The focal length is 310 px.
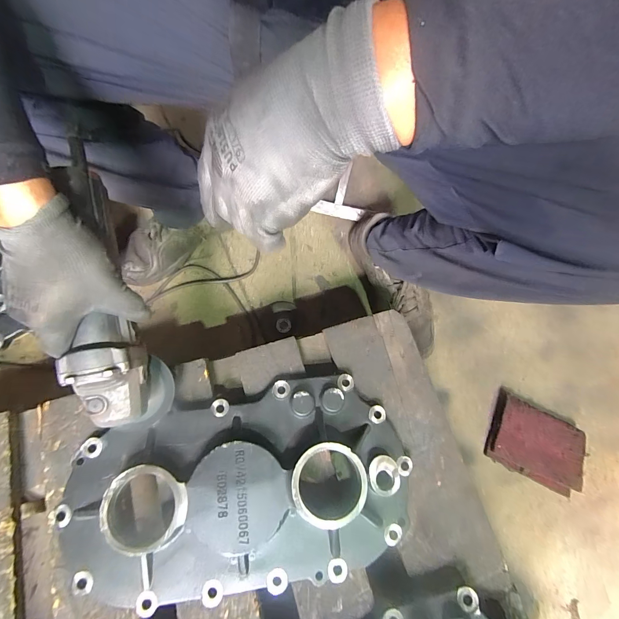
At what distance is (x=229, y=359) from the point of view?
0.45m

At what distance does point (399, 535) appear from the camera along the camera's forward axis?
369mm

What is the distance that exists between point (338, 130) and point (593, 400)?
0.69 metres

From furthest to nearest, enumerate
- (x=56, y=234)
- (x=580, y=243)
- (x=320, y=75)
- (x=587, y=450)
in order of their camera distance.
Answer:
1. (x=587, y=450)
2. (x=56, y=234)
3. (x=580, y=243)
4. (x=320, y=75)

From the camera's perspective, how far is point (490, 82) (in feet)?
0.44

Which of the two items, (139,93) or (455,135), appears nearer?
(455,135)

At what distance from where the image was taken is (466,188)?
0.28 meters

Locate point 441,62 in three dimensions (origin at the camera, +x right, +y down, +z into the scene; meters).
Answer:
(0.056, -0.106, 0.133)

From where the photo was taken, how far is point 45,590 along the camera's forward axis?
1.450ft

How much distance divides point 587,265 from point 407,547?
359 mm

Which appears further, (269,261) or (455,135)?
(269,261)

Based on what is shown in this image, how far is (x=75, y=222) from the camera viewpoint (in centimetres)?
26.7

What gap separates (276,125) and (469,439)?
1.895 feet

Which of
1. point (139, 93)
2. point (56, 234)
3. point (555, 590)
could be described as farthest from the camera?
point (555, 590)

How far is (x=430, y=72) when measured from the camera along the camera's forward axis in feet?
0.45

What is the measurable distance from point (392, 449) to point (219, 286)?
0.42m

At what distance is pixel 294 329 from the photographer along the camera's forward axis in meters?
0.58

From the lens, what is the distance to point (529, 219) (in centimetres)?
22.9

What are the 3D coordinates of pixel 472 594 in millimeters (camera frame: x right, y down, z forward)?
(180, 317, 346)

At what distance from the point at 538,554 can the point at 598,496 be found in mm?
141

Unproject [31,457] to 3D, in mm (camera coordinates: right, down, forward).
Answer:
(-354, 189, 391)

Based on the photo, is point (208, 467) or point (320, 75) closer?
point (320, 75)

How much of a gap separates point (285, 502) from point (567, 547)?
0.48 m
